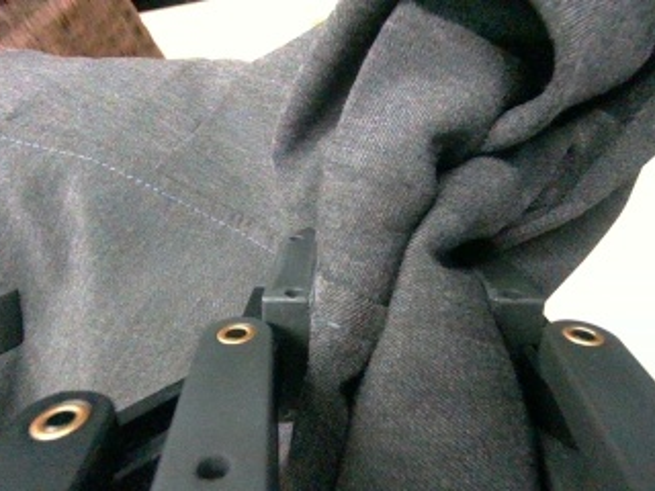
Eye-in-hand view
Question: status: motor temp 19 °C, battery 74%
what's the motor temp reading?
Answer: the motor temp is 19 °C.

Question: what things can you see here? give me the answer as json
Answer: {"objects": ["grey fabric", "black gripper fingers", "white surface", "brown patterned object"]}

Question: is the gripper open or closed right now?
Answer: partly open, closed around something

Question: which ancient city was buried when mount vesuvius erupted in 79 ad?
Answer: pompeii (and herculaneum too)

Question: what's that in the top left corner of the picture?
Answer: something brown with a woven-looking pattern

Question: So how far away from us is the cloth at <439, 254> in this picture? Give it in cm. Reply in plain English.
Answer: It's 7.4 cm away.

Question: Where along the depth axis is the spot at pixel <522, 416>, counting from the camera? Give it in cm. Reply in plain English.
Answer: Depth: 6.6 cm.

